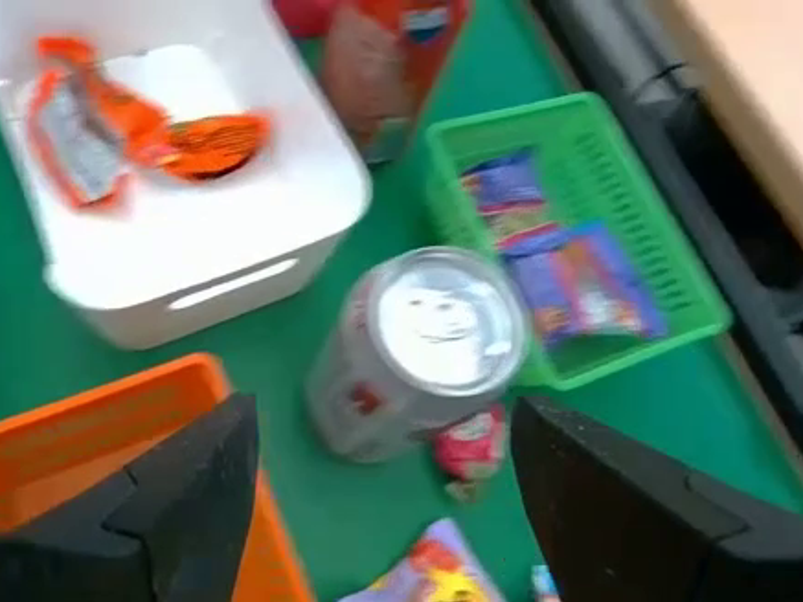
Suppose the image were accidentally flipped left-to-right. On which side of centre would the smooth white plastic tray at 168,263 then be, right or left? Right.
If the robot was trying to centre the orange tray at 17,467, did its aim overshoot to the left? No.
